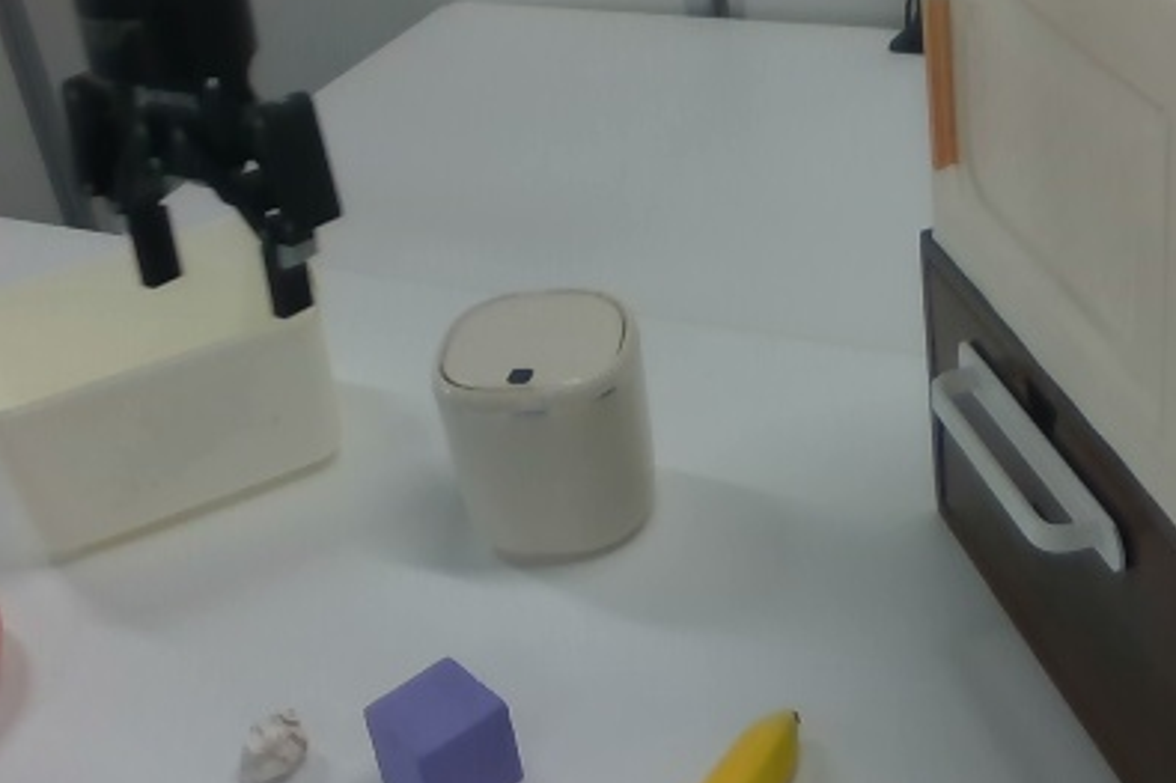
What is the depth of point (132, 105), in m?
0.83
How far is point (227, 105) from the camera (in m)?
0.80
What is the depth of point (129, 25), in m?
0.77
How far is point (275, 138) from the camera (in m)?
0.78
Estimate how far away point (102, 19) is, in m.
0.78
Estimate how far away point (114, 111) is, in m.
0.84
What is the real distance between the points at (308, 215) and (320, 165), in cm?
2.3
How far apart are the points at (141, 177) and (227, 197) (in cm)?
6.3
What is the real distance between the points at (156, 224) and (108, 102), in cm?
6.3
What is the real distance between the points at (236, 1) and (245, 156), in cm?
7.0
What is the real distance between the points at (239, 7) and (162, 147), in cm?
7.9
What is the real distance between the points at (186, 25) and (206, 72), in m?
0.02
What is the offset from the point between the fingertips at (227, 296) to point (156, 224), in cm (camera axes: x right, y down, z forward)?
-3.7, -3.6, 1.1
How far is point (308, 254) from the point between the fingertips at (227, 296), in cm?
6.3
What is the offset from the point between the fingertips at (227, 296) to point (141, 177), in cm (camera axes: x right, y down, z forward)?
-3.5, -5.4, -2.1
